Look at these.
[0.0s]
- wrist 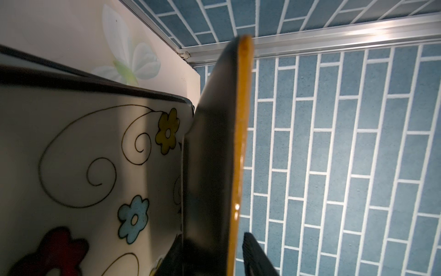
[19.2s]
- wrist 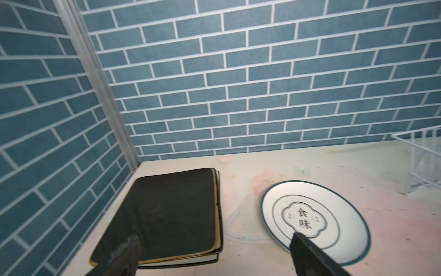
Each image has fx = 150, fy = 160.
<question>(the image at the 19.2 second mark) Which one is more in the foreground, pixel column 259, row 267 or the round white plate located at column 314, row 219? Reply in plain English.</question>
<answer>The closer one is pixel column 259, row 267.</answer>
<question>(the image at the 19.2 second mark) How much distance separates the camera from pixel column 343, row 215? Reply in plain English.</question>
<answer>Close to 0.312 m.</answer>
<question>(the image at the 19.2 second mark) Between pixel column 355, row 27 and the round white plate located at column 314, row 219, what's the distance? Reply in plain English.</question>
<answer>Around 0.459 m, point to point.</answer>
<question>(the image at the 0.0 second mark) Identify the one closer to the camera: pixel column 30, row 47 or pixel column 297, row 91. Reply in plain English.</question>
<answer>Should be pixel column 30, row 47.</answer>
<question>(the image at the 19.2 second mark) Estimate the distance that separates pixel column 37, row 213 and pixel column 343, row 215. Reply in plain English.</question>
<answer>Around 0.619 m, point to point.</answer>
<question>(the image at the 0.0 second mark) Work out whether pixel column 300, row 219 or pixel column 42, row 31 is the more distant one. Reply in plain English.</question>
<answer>Farther: pixel column 300, row 219</answer>
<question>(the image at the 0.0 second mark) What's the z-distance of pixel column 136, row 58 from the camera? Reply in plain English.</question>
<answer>Depth: 0.170 m.</answer>
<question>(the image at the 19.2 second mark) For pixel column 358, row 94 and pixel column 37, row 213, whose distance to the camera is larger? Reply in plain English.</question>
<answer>pixel column 358, row 94</answer>
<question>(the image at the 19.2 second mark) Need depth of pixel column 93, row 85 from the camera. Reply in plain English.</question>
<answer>Maybe 0.463 m.</answer>
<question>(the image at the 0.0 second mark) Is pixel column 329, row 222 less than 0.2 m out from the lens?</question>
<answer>No</answer>
